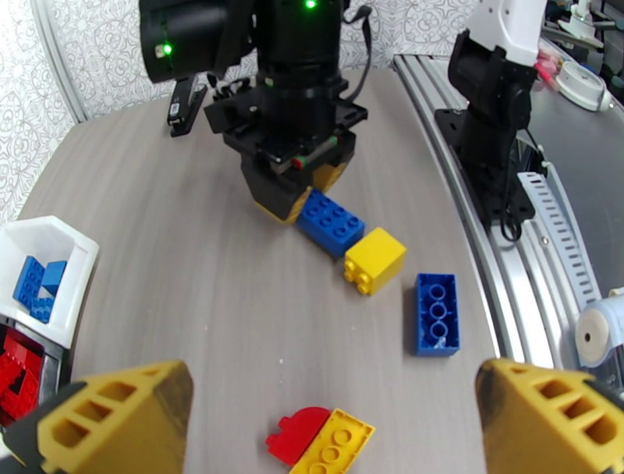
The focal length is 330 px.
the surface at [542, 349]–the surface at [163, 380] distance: 280 mm
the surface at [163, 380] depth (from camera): 74 mm
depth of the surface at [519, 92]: 235 mm
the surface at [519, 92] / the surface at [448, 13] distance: 385 mm
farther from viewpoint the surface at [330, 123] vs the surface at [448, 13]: The surface at [448, 13]
